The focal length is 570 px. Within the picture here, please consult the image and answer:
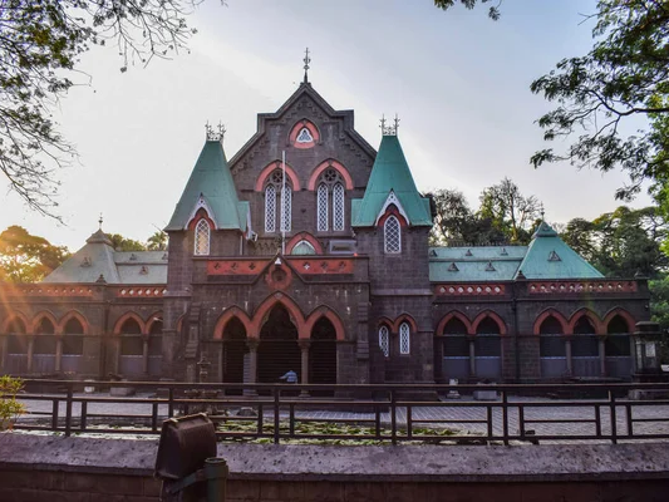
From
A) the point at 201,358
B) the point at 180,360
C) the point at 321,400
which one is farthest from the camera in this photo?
the point at 180,360

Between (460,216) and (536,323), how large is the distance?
31992mm

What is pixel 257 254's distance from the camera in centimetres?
2639

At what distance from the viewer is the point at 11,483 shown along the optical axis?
872 centimetres

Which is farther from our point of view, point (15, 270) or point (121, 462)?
point (15, 270)

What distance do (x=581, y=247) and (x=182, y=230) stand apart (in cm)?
4421

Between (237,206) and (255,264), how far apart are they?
6230 mm

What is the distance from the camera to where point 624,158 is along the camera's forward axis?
11.1 m

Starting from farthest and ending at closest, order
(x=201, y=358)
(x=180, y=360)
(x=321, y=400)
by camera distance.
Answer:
1. (x=180, y=360)
2. (x=201, y=358)
3. (x=321, y=400)

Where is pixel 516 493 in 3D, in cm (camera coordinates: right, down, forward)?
(258, 345, 814)

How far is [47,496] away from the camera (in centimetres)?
858

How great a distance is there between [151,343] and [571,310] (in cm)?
1961

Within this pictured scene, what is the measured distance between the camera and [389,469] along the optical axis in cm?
811

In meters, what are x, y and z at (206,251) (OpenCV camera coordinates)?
(-5.67, 0.03, 24.95)

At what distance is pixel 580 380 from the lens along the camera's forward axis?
24.2 m

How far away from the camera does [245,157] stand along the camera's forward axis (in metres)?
27.4

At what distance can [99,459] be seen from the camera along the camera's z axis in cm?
844

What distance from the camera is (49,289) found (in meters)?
27.4

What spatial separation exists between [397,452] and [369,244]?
53.6 feet

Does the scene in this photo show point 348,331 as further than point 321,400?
Yes

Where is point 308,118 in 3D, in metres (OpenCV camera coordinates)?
(-1.28, -6.42, 27.46)

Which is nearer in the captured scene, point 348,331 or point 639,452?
point 639,452

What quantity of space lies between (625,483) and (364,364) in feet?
38.7
